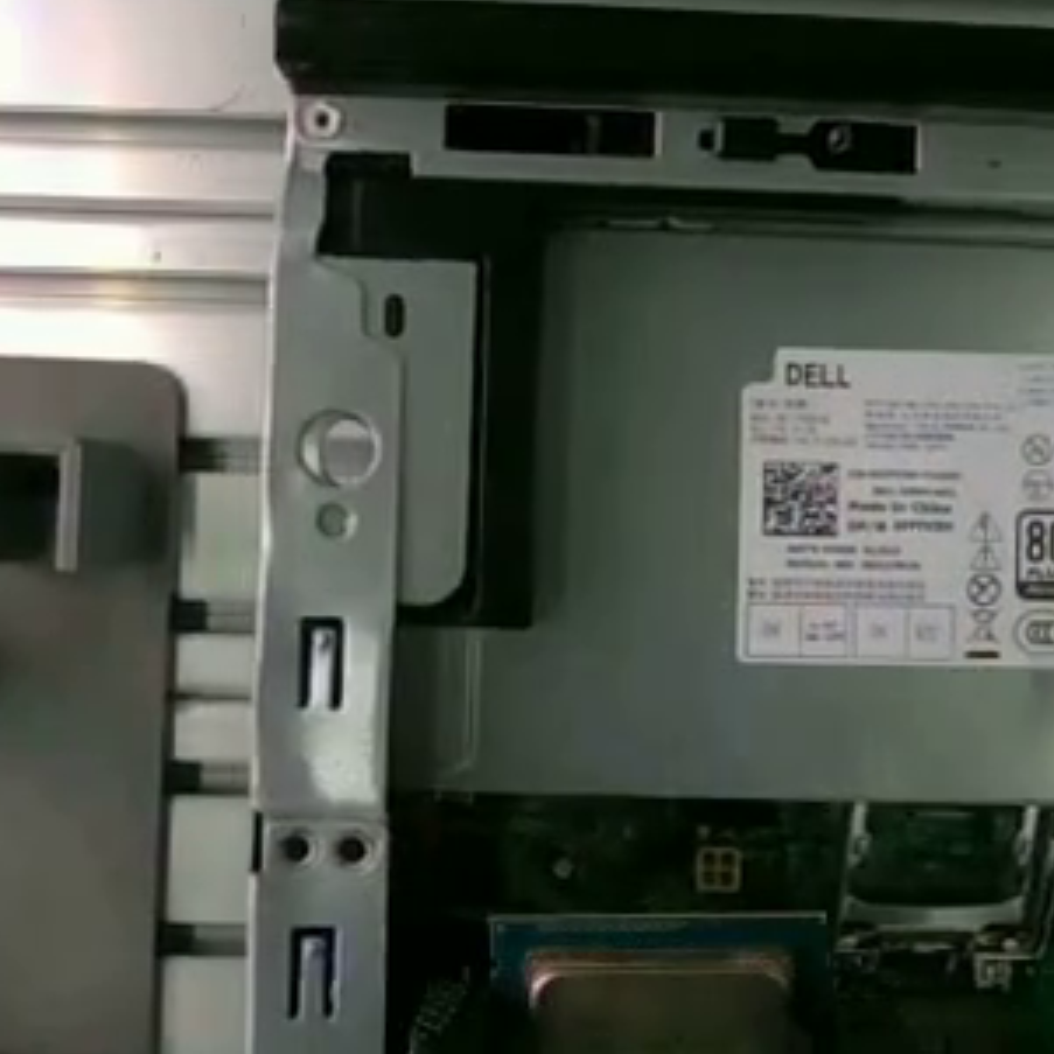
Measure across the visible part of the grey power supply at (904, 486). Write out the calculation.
Real size ≈ 7.6 cm
Endpoints: (898, 801), (910, 237)
Size in the image = sqrt((910 - 898)^2 + (801 - 237)^2) = 564 px
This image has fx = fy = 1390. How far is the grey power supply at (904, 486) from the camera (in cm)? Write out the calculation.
Depth = focal length * real size / size in the image = 1390 * 7.6 / 564 = 18.7 cm
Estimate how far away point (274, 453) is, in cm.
17.1
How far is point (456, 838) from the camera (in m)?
0.297
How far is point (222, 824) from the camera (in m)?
0.338
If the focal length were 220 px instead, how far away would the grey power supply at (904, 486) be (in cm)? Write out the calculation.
Depth = focal length * real size / size in the image = 220 * 7.6 / 564 = 3.0 cm
